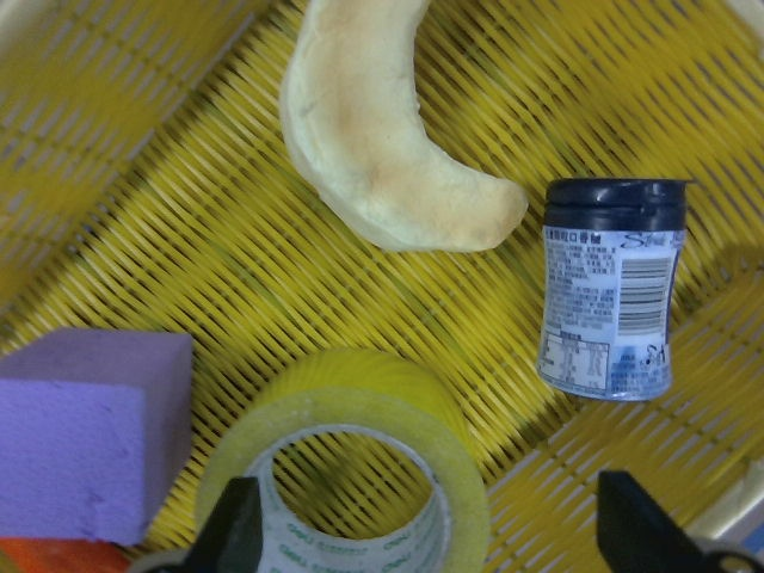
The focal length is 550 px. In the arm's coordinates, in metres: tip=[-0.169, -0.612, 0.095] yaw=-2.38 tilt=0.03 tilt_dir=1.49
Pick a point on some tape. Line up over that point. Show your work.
Tape: at (367, 393)
Spot straight below the gripper: (421, 438)
Offset right in the image ≈ -0.019 m
Offset up in the image ≈ 0.017 m
Image right, in the arm's axes = (cos(yaw), sin(yaw)) = (cos(-2.38), sin(-2.38)) = (-0.724, -0.690)
Image up, in the arm's axes = (-sin(yaw), cos(yaw)) = (0.690, -0.724)
Move = offset right × image right + offset up × image up = -0.019 × (-0.724, -0.690) + 0.017 × (0.690, -0.724) = (0.025, 0.001) m
Goal = tip + move = (-0.169, -0.612) + (0.025, 0.001) = (-0.144, -0.611) m
Length of the move = √(0.025² + 0.001²) = 0.025 m
Already lined up (within 0.02 m)? 0.025 ≥ 0.02, so no
